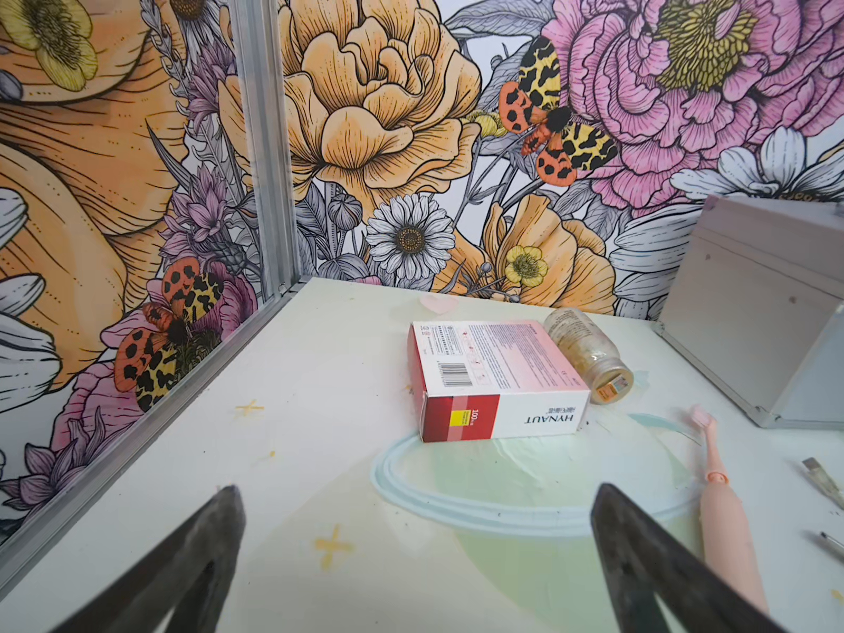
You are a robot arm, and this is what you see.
Along the approach direction, how far must the gripper still advance to reach the pink plastic electric toothbrush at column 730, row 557?
=> Approx. 2.2 inches.
With depth held fixed, what translation aligns the gripper with the pink plastic electric toothbrush?
=> Roughly 6.8 inches right and 4.7 inches down.
